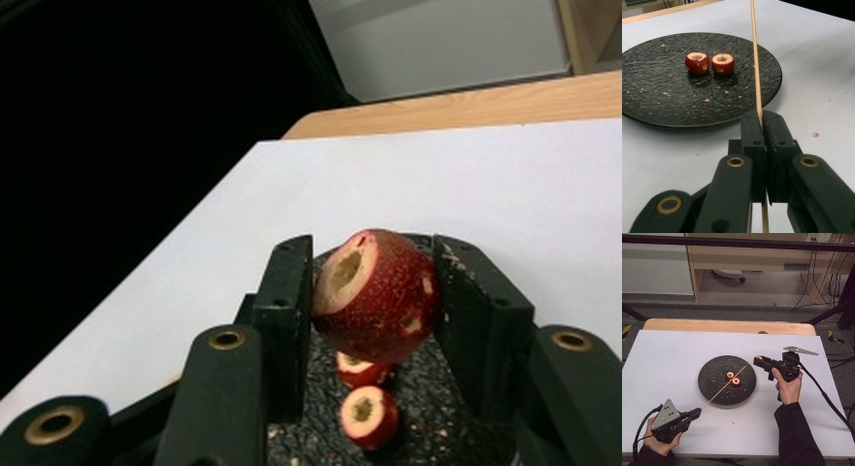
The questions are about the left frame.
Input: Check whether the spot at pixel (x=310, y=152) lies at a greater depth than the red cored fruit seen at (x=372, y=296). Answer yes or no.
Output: yes
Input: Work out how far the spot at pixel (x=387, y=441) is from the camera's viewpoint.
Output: 20.6 centimeters
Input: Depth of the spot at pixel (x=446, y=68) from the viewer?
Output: 138.4 centimeters
